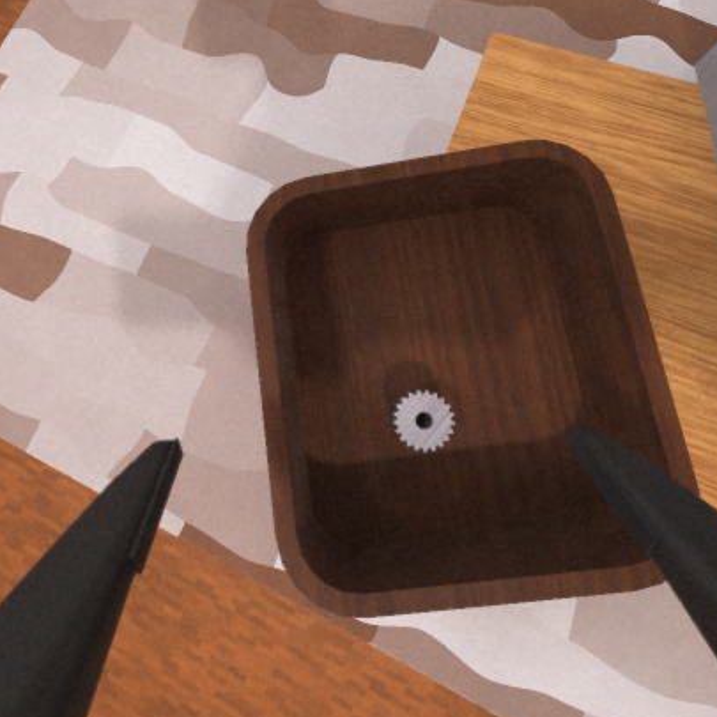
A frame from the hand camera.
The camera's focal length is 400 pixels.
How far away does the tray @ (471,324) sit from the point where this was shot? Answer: around 18.8 centimetres
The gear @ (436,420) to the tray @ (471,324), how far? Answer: around 5.0 centimetres
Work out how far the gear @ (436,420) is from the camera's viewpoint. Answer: around 16.9 centimetres
